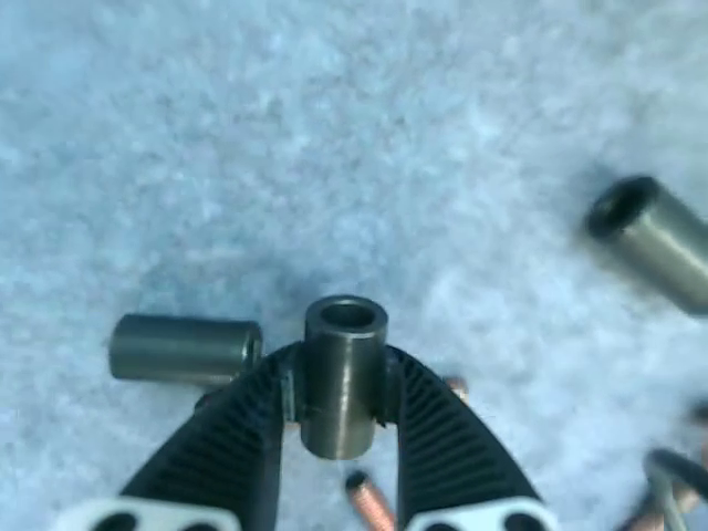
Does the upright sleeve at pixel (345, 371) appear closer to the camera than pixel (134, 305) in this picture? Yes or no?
Yes
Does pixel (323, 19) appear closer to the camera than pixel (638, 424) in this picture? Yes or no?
Yes
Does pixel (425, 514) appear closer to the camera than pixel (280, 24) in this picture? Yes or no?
Yes
